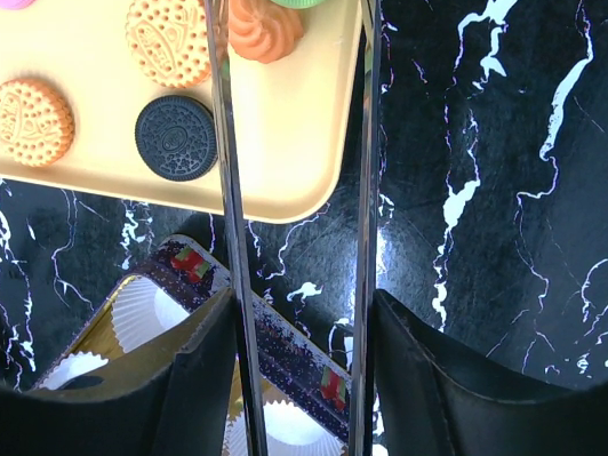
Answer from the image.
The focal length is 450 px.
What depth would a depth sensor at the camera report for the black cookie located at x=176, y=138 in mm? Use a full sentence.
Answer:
In this image, the depth of the black cookie located at x=176, y=138 is roughly 237 millimeters.
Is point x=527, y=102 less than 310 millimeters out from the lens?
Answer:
Yes
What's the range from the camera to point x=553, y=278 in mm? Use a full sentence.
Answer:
The camera sees point x=553, y=278 at a depth of 244 millimeters.
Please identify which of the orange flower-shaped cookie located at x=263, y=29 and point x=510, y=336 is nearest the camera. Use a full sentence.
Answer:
Of the orange flower-shaped cookie located at x=263, y=29 and point x=510, y=336, nearest the camera position is the orange flower-shaped cookie located at x=263, y=29.
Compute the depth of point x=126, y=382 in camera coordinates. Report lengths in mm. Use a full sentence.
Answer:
The camera is separated from point x=126, y=382 by 73 millimeters.
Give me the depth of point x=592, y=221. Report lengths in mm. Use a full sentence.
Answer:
Measured from the camera, point x=592, y=221 is 230 millimeters away.
